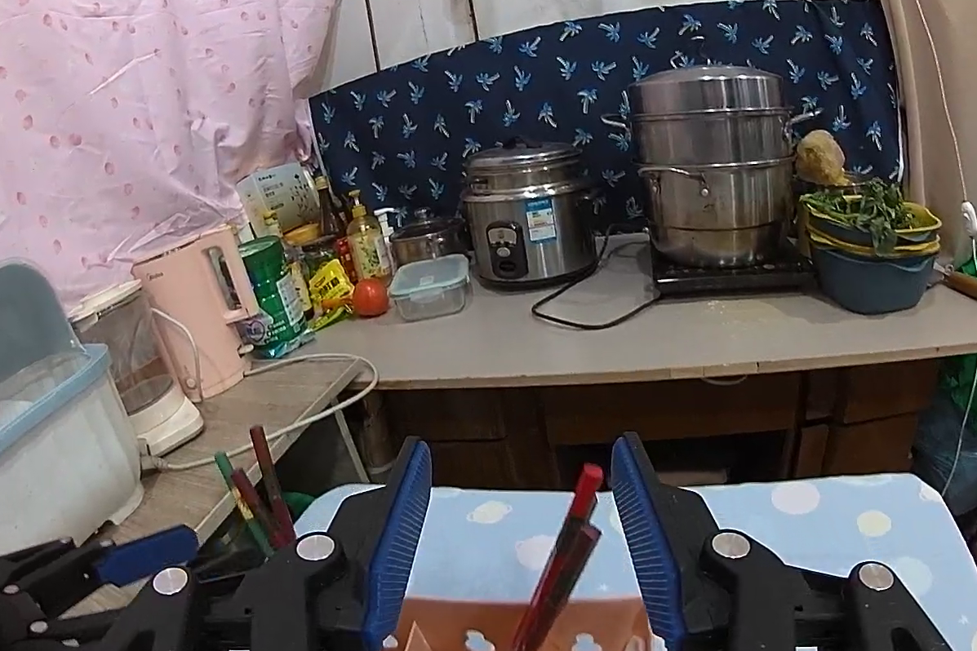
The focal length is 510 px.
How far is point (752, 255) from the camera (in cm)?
77.0
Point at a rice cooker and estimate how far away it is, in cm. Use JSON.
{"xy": [528, 195], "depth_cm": 88.0}
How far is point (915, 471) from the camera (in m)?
0.79
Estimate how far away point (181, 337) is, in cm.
63.8
